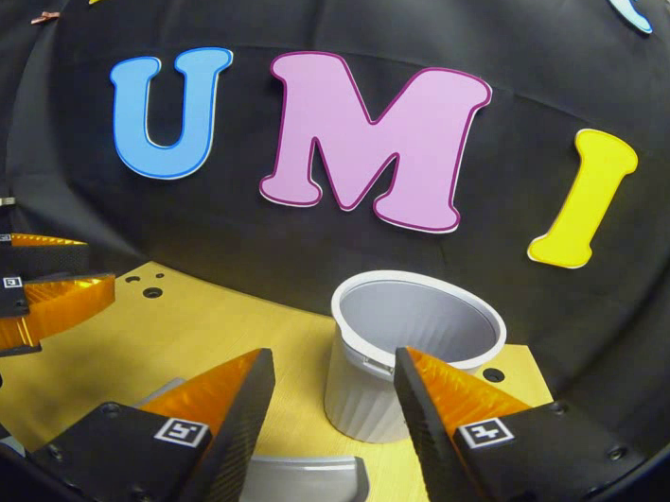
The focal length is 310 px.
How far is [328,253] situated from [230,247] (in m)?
0.238

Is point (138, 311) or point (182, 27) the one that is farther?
point (138, 311)

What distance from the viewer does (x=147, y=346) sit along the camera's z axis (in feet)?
1.657

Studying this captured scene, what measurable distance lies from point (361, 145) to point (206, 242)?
449 mm

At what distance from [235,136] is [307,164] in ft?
0.530

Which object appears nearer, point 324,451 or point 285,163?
point 324,451

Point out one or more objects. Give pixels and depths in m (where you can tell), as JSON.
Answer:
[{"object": "white ribbed garbage bin", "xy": [365, 393], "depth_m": 0.310}, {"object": "table", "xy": [200, 329], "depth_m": 0.597}, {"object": "grey dustpan", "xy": [302, 490]}]

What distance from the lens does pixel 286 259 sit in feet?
2.122

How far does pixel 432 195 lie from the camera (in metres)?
0.491

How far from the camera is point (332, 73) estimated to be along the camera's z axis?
41.7cm

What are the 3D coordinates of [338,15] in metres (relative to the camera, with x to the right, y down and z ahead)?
(0.007, -0.448, 0.363)

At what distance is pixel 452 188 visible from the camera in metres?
0.477

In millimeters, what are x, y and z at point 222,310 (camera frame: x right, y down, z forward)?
(-268, 167, 682)

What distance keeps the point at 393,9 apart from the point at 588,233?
0.603 metres

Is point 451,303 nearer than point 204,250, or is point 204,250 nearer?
point 451,303

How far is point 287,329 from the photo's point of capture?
2.152ft

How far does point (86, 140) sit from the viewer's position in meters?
0.526

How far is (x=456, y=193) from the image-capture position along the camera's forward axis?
48.8 centimetres
